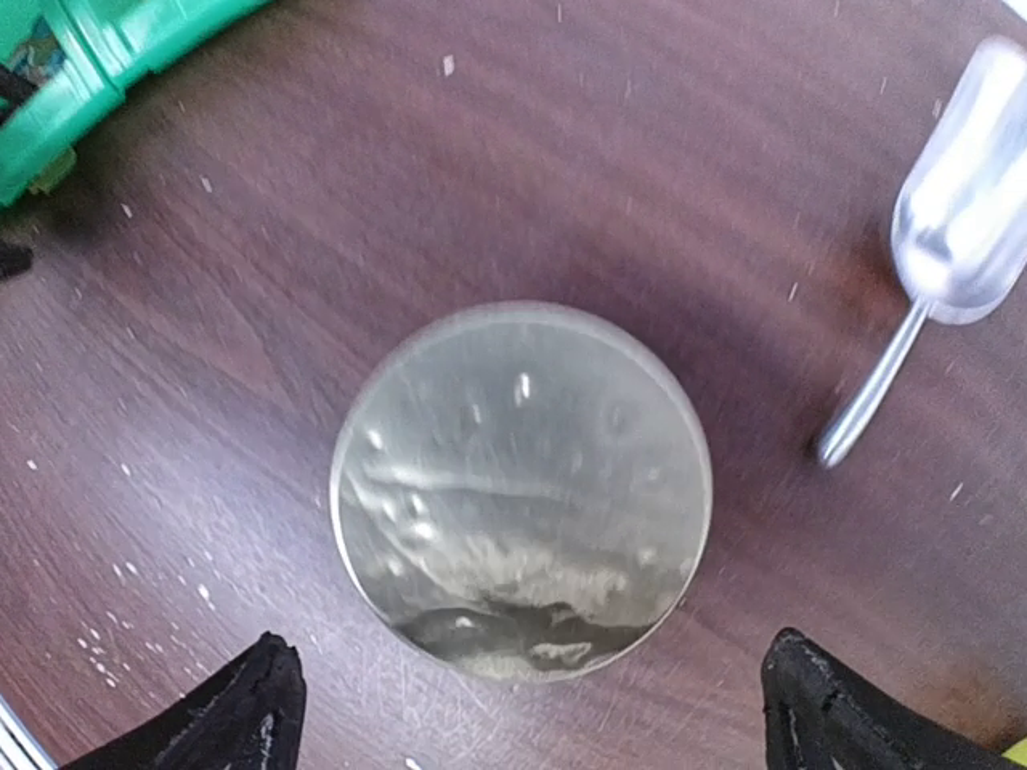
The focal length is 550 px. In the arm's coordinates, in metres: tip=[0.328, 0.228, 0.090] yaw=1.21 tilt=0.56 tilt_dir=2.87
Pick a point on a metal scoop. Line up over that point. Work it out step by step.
Metal scoop: pixel (960, 207)
Where the gripper would land: (534, 647)
Error right in the picture ≈ 0.147 m
Error up in the picture ≈ 0.115 m
Picture right, in the arm's axes = (cos(yaw), sin(yaw)) = (cos(1.21), sin(1.21)) = (0.353, 0.936)
Picture up, in the arm's axes = (-sin(yaw), cos(yaw)) = (-0.936, 0.353)
Move = error right · picture right + error up · picture up = 0.147 · (0.353, 0.936) + 0.115 · (-0.936, 0.353) = (-0.056, 0.178) m
Goal = tip + move = (0.328, 0.228) + (-0.056, 0.178) = (0.272, 0.406) m
Distance to move = √((-0.056)² + 0.178²) = 0.187 m
Already lined up (within 0.02 m)? 0.187 ≥ 0.02, so no
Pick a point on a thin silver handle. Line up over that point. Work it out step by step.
Thin silver handle: pixel (851, 424)
Where the gripper would land: (534, 647)
Error right in the picture ≈ 0.102 m
Error up in the picture ≈ 0.047 m
Picture right, in the arm's axes = (cos(yaw), sin(yaw)) = (cos(1.21), sin(1.21)) = (0.353, 0.936)
Picture up, in the arm's axes = (-sin(yaw), cos(yaw)) = (-0.936, 0.353)
Move = error right · picture right + error up · picture up = 0.102 · (0.353, 0.936) + 0.047 · (-0.936, 0.353) = (-0.008, 0.112) m
Goal = tip + move = (0.328, 0.228) + (-0.008, 0.112) = (0.320, 0.340) m
Distance to move = √((-0.008)² + 0.112²) = 0.112 m
Already lined up (within 0.02 m)? 0.112 ≥ 0.02, so no
